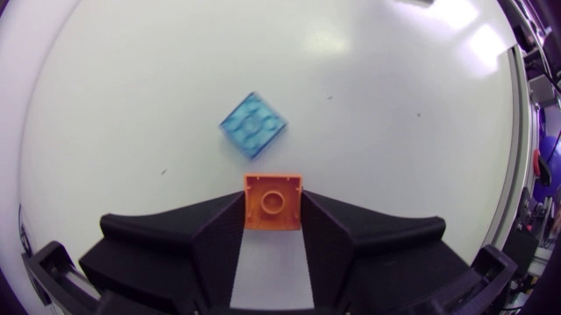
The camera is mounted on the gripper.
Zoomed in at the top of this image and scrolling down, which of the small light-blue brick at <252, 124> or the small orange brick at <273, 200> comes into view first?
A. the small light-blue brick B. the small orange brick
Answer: A
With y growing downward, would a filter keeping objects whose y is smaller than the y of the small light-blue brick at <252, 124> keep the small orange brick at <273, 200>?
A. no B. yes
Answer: A
